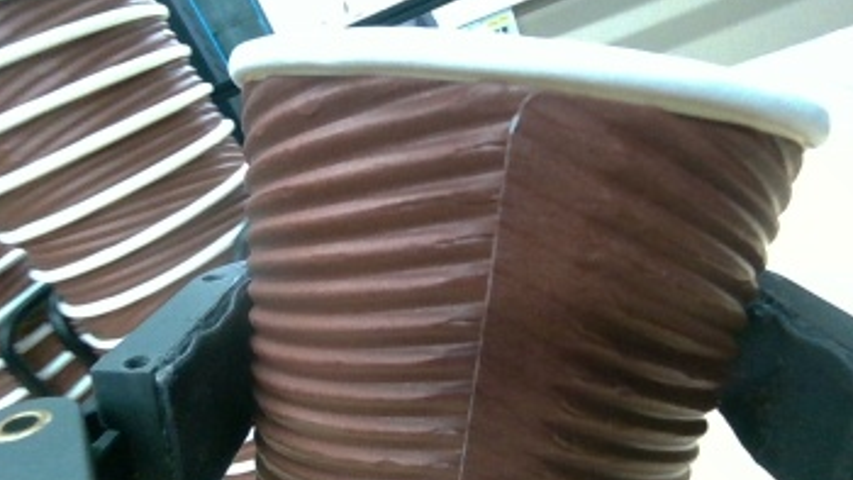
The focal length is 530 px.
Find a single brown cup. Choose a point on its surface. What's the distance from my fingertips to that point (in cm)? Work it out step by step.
Where the fingertips would meet: pixel (478, 298), depth ~ 11.2 cm
Single brown cup: pixel (495, 320), depth ~ 5.8 cm
Forward = object depth - fingertip depth = 5.8 - 11.2 = -5.4 cm
Right of the fingertips ~ -0.3 cm
Down from the fingertips ~ -0.2 cm
Total distance = sqrt(forward**2 + right**2 + down**2) = sqrt((-5.4)**2 + (-0.3)**2 + (-0.2)**2) = 5.4 cm
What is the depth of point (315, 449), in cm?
6.7
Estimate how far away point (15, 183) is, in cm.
15.6
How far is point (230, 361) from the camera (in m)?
0.079
